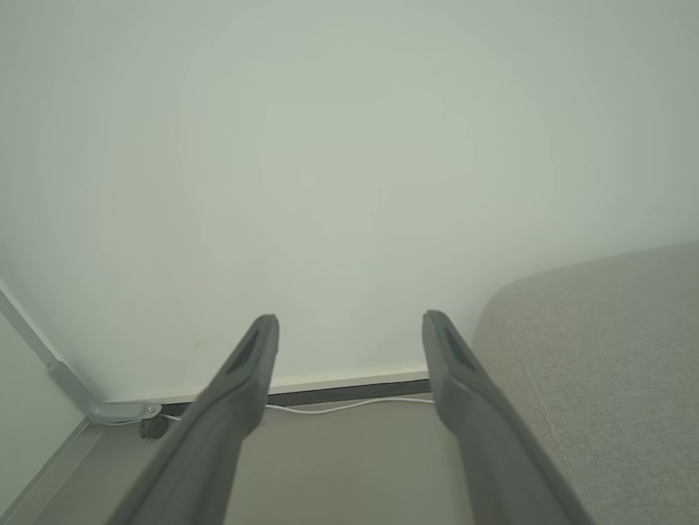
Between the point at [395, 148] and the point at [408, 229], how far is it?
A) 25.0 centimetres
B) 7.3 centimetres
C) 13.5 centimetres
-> C)
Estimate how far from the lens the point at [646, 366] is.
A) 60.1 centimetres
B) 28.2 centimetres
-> B)
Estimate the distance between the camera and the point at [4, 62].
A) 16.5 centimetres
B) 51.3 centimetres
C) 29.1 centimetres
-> B)
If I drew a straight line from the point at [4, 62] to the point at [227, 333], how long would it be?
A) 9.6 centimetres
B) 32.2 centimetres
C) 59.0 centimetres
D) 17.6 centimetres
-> C)
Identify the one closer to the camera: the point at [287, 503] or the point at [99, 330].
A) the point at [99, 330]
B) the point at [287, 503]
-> B)
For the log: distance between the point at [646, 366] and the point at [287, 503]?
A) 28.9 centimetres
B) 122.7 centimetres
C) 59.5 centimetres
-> C)
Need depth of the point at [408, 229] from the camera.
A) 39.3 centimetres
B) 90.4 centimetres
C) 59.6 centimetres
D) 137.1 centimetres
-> C)
